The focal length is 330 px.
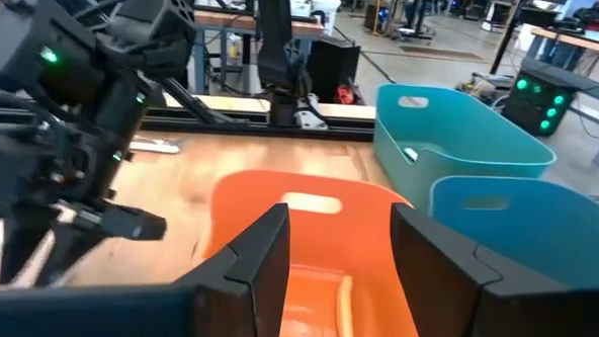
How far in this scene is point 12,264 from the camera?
10.68 inches

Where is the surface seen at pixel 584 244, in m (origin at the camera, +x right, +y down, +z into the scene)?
(0.297, 0.079, 0.336)

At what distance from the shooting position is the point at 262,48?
54.7cm

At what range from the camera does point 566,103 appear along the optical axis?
2.72m

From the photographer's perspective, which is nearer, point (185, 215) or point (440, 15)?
point (185, 215)

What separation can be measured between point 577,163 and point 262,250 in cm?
327.9

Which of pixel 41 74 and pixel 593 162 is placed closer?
pixel 41 74

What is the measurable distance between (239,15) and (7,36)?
5.430 feet

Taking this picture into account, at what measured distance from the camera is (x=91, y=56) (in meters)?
0.26

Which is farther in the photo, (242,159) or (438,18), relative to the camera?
(438,18)

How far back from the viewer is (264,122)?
651 mm

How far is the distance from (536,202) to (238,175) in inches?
12.96

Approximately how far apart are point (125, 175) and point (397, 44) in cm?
511.6

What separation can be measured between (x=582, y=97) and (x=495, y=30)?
8.764ft

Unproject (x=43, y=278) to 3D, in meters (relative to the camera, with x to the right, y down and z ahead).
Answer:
(-0.216, 0.093, 0.281)

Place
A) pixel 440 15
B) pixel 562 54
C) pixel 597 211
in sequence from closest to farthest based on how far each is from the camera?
pixel 597 211, pixel 562 54, pixel 440 15

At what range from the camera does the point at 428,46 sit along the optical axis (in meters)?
4.89

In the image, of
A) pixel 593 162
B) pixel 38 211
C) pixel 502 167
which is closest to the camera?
pixel 38 211

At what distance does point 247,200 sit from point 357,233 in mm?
116

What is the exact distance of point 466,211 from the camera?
364 mm

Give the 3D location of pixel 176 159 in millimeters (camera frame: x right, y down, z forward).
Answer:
(-197, -15, 531)

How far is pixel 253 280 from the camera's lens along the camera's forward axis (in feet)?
0.20

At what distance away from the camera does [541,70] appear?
2942mm
